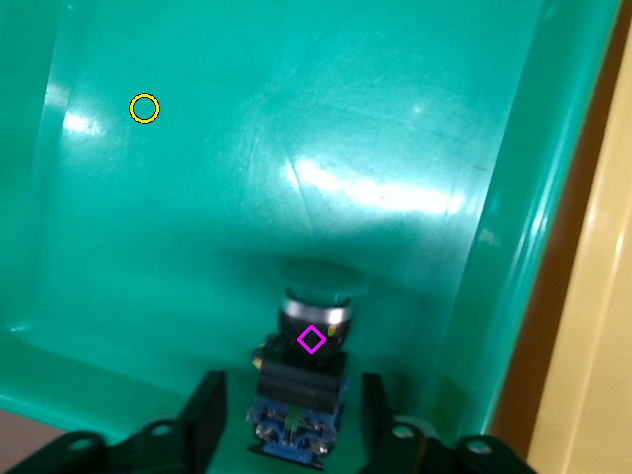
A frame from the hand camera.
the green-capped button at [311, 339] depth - 16.3 cm
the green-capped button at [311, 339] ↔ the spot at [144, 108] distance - 13.2 cm
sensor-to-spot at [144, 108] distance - 19.7 cm
